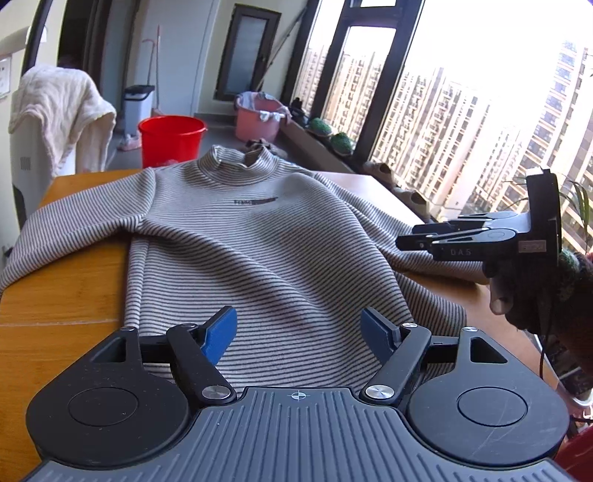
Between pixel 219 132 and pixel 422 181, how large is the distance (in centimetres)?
162.7

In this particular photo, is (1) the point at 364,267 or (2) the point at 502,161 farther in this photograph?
(2) the point at 502,161

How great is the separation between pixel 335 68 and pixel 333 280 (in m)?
1.98

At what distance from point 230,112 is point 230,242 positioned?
2475 mm

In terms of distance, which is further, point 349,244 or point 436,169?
point 436,169

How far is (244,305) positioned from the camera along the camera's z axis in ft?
0.71

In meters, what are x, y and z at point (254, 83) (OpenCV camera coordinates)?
(-0.398, -1.492, 2.256)

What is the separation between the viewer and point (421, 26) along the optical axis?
101.6 centimetres

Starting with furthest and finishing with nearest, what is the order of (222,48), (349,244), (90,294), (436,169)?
(222,48) → (436,169) → (349,244) → (90,294)

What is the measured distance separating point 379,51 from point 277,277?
1713 millimetres

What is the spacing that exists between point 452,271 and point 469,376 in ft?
0.99

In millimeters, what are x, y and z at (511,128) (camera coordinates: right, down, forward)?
(877, -475, 808)

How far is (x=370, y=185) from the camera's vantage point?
519 mm

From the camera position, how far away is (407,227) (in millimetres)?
386

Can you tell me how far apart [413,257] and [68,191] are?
45.7 cm

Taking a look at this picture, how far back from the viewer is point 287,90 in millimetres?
2356

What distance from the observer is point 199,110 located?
7.337 feet

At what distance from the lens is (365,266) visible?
245mm

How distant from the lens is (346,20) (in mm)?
1488

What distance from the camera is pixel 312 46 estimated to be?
2016 millimetres

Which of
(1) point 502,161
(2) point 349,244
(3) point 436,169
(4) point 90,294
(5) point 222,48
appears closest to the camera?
(4) point 90,294

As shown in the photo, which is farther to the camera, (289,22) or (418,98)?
(289,22)

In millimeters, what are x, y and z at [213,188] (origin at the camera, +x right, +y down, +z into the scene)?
(-107, -72, 340)
